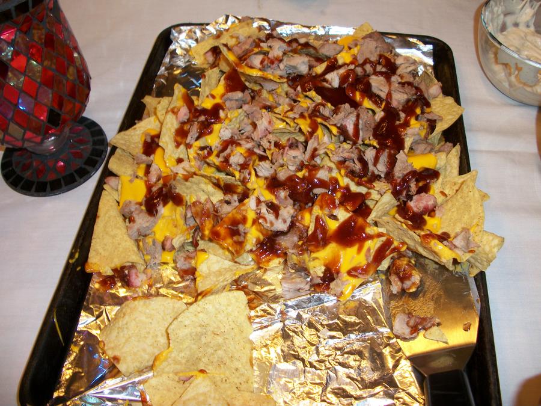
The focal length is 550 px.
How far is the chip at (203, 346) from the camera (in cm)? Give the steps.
Edge pixels: (240, 291), (241, 389)
Physical size ~ 7.2 cm
Apparent size = sqrt((241 - 240)**2 + (389 - 291)**2) = 98 px
Depth = focal length * physical size / apparent size = 550 * 7.2 / 98 = 40.4 cm
